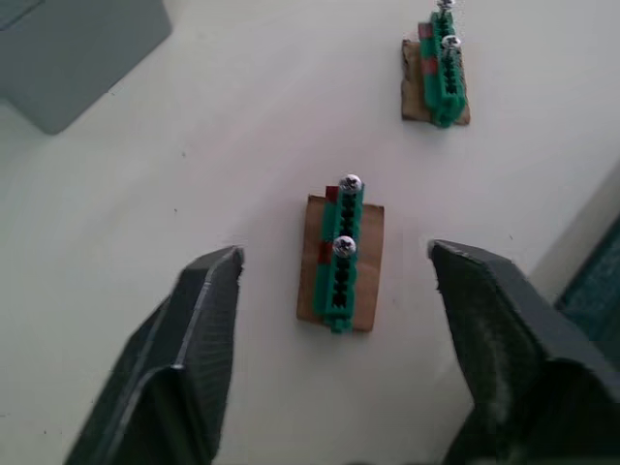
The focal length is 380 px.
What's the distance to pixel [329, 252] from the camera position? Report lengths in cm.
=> About 11.5 centimetres.
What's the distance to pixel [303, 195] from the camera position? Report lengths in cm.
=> About 13.7 centimetres.
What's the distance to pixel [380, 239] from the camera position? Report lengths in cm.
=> About 12.2 centimetres.
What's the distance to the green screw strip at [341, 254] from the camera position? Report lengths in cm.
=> About 11.2 centimetres.
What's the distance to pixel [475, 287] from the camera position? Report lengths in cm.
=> About 7.8 centimetres.
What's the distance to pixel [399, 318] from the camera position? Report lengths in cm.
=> About 11.9 centimetres.
